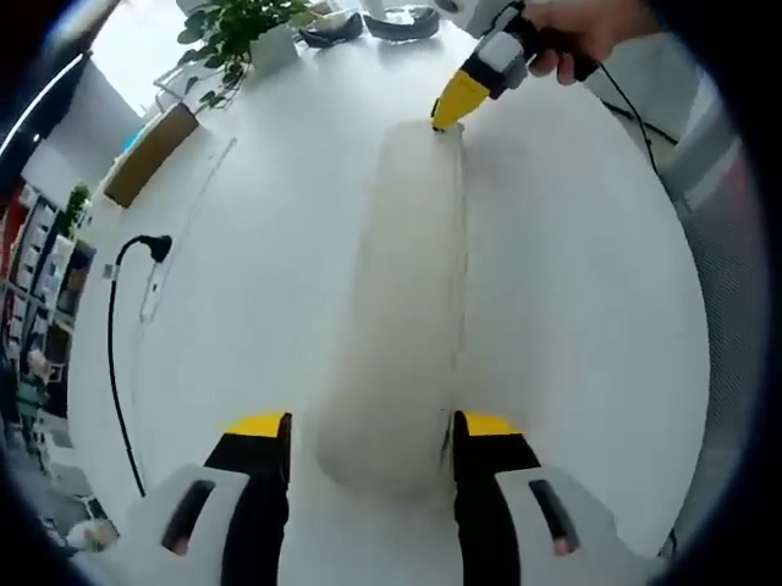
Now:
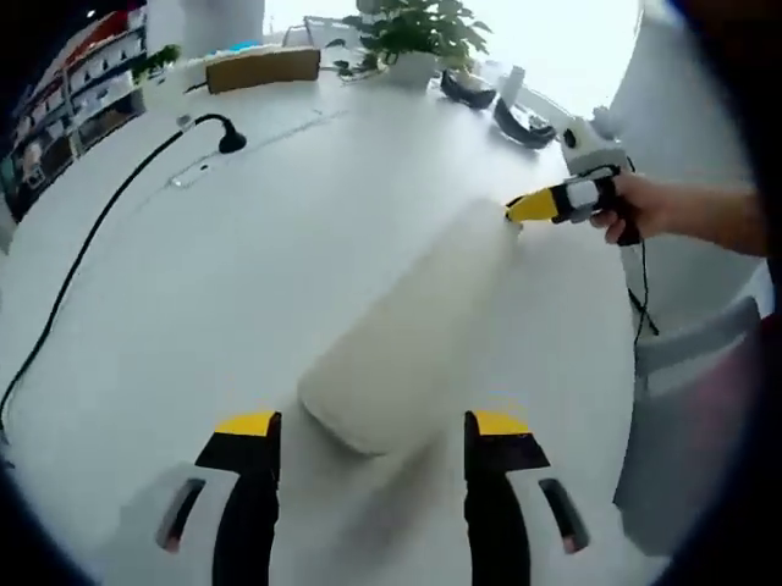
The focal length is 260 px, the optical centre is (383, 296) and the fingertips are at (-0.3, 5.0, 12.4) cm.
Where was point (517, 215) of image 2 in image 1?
[444, 121]
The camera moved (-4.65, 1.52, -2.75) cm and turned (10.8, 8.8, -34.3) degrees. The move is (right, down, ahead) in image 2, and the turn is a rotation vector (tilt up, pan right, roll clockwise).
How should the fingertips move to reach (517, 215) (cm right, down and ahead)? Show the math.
Match in image 1: (444, 121)
Lens distortion: too large to triangulate
Depth: about 21.3 cm
Right of the camera: about 12.7 cm
Down from the camera: about -7.6 cm
From the fingertips = (right, down, depth) - fingertips = (12.7, -7.6, 21.3) - (-0.3, 5.0, 12.4) = (13.0, -12.6, 8.9) cm
Would the fingertips close on that exact spot? no
